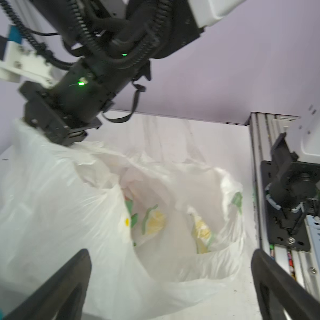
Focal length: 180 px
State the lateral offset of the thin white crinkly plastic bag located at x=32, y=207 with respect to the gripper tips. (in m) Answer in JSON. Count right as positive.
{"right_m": -0.135}

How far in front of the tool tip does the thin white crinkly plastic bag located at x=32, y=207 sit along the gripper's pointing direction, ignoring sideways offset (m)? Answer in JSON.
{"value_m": 0.077}

